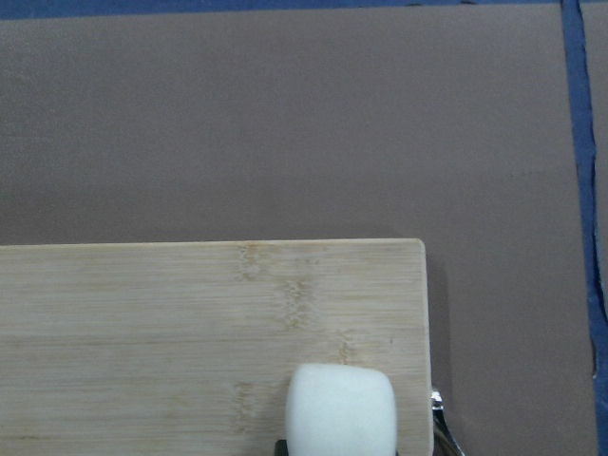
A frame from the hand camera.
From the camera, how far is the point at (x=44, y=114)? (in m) 0.194 m
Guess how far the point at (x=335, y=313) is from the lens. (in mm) 171 mm
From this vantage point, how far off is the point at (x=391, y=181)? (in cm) 19.1 cm
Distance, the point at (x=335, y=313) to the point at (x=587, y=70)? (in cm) 15.6 cm
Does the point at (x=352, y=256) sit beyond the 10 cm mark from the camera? yes
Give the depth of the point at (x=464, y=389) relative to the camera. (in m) 0.183 m
